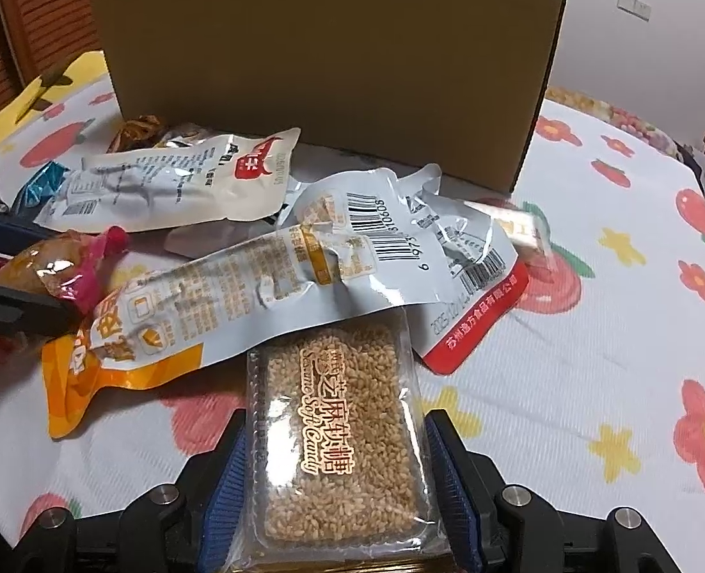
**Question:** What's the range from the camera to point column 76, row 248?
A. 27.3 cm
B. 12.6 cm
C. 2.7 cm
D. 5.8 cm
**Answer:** B

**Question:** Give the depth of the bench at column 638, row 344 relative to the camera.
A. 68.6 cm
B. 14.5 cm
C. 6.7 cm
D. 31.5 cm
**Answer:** B

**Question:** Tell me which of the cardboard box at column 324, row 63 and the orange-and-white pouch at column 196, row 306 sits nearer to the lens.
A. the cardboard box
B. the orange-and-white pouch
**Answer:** B

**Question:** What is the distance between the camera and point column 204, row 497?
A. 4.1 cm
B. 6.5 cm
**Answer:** B

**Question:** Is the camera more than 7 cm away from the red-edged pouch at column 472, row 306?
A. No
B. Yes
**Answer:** B

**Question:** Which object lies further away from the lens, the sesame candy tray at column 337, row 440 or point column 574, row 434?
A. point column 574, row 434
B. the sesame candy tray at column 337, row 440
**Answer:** A

